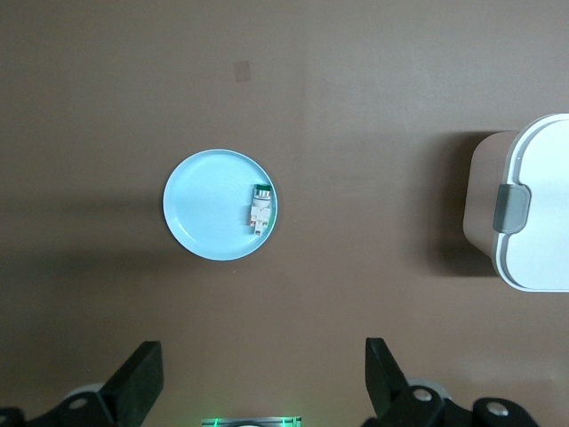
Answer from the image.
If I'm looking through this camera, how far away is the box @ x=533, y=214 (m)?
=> 0.445 meters
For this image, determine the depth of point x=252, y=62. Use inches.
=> 20.8 inches
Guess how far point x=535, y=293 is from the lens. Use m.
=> 0.642 meters
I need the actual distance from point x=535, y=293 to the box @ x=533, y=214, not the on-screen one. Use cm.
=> 28.5 centimeters
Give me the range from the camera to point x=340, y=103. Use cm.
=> 54.9 centimeters
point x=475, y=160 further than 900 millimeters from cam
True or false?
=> false
